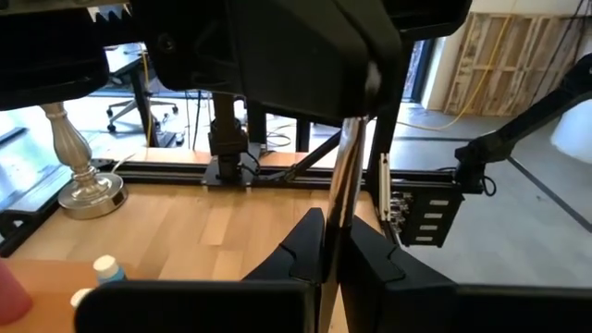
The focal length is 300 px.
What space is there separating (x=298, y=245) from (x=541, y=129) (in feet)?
13.273

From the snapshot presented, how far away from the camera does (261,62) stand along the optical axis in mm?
61

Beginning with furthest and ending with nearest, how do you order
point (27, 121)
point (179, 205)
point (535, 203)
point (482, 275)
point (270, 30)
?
point (27, 121) → point (535, 203) → point (482, 275) → point (179, 205) → point (270, 30)

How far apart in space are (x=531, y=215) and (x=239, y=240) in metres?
2.223

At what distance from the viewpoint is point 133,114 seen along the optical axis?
10.132ft

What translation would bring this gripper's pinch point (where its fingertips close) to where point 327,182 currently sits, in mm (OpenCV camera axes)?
(63, 14, 646)

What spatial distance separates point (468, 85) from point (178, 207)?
3.520m

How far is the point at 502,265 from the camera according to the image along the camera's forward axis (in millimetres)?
1642

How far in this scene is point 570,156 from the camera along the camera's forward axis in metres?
2.716

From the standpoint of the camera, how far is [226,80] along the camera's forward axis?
0.295ft

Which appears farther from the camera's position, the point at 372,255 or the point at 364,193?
the point at 364,193

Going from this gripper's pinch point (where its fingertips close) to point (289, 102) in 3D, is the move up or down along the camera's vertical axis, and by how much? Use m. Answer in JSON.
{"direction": "up", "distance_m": 0.032}

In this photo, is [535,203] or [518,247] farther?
[535,203]

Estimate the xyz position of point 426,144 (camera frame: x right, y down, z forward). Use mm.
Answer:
(1202, -233, 2801)

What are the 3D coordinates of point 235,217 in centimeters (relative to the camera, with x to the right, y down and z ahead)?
(-14.0, 10.7, 66.4)

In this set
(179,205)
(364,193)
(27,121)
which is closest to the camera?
(179,205)

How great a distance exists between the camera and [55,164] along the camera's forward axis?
234.5 cm

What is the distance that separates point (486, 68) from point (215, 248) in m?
3.594

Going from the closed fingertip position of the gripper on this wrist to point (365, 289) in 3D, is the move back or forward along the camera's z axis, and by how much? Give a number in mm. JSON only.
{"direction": "back", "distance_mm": 43}

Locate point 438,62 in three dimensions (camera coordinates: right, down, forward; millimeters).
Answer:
(1517, -1160, 3218)

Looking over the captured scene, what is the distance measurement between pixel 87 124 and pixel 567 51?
4.835 m

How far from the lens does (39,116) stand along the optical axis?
9.964 feet

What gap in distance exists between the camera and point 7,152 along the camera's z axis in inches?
96.67

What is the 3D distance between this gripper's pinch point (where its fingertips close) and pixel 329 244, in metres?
0.016

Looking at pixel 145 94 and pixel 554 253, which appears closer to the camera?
pixel 554 253

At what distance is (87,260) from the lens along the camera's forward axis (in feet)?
1.810

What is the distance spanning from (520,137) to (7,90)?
33.59 inches
